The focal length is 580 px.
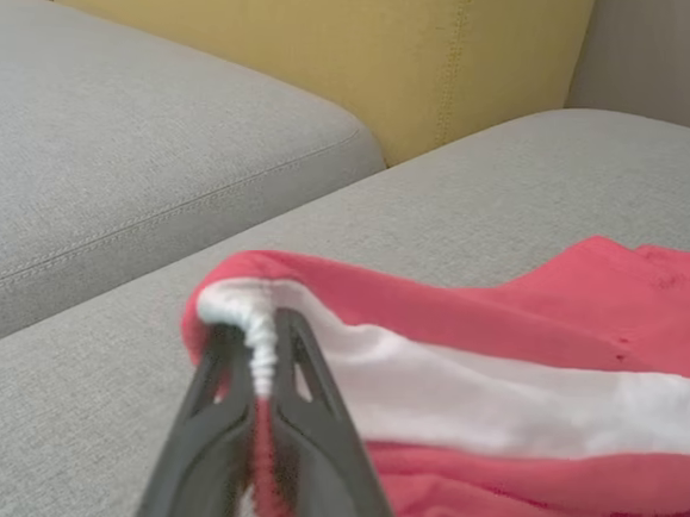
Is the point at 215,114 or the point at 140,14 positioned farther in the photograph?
the point at 140,14

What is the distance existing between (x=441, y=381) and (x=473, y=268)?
8.53 inches

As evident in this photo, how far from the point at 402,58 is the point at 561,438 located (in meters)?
0.597

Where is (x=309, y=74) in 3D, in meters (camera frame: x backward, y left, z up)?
(-0.812, 0.051, 0.253)

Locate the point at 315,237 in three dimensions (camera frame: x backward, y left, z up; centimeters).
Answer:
(-41.1, 2.2, 1.4)

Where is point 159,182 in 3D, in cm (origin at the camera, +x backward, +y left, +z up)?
(-52.6, 17.2, 7.1)

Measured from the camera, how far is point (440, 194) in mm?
471

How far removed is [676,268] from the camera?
339 mm

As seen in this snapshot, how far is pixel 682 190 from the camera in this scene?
19.41 inches

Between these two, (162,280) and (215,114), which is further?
(215,114)

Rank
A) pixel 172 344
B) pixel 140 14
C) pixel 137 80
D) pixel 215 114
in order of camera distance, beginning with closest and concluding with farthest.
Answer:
pixel 172 344, pixel 215 114, pixel 137 80, pixel 140 14

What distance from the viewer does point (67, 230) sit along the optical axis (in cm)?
46.3

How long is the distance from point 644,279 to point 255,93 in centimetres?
51.1

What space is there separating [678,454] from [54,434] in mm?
245

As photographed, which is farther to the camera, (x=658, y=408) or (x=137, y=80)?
(x=137, y=80)

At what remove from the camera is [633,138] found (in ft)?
1.930

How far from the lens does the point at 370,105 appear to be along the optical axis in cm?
75.6

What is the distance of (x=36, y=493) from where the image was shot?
0.726ft

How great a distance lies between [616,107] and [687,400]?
0.769 m

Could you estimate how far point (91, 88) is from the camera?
0.681m

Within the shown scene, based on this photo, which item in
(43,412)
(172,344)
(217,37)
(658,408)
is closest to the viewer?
(658,408)

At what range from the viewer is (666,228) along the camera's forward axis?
0.437m

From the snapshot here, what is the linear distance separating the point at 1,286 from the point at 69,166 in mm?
149
